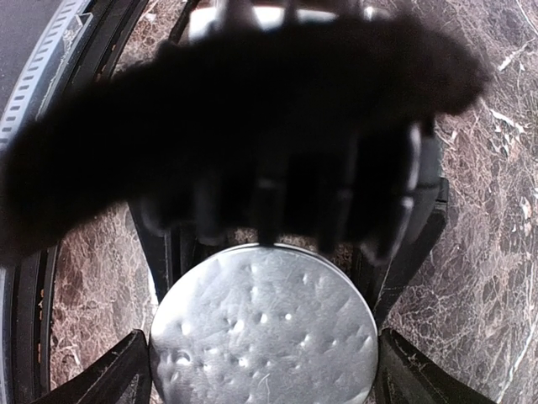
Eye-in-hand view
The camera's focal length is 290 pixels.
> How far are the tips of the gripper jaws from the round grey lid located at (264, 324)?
1.4 cm
